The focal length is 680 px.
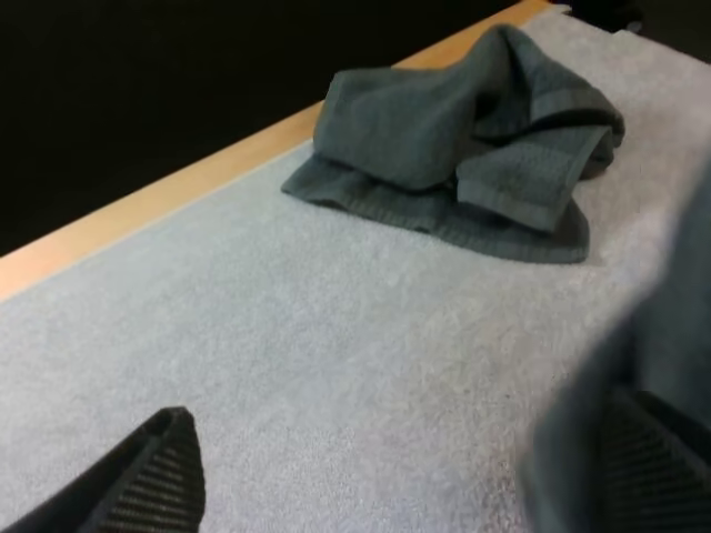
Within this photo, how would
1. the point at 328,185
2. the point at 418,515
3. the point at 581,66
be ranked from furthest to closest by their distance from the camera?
the point at 581,66, the point at 328,185, the point at 418,515

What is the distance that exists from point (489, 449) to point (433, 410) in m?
0.04

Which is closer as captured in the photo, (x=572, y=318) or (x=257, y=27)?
(x=572, y=318)

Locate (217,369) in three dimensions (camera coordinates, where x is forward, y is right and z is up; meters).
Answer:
(0.489, -0.110, -0.065)

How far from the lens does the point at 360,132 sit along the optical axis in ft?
1.97

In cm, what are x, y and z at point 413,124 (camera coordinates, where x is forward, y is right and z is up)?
(55.8, 3.6, 12.7)

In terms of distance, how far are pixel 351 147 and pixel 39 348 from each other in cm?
30.2

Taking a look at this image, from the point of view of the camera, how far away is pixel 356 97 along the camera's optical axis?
645mm

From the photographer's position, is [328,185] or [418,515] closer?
[418,515]

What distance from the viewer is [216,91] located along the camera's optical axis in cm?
76.7

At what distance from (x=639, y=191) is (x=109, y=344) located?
438 millimetres

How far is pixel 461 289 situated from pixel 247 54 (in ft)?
1.34

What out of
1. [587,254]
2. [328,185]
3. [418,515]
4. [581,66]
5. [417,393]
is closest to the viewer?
[418,515]

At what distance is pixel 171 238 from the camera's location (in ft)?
1.94

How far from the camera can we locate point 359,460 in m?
0.43

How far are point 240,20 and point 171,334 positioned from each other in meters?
0.39

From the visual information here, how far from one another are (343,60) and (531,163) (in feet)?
1.16

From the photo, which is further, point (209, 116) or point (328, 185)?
point (209, 116)

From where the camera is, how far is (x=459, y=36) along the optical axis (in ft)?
2.52

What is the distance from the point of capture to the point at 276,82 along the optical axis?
783 mm

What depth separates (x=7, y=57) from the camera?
66.0cm

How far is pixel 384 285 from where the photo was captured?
52.5 cm

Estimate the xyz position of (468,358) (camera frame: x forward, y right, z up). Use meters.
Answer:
(0.469, 0.068, -0.055)
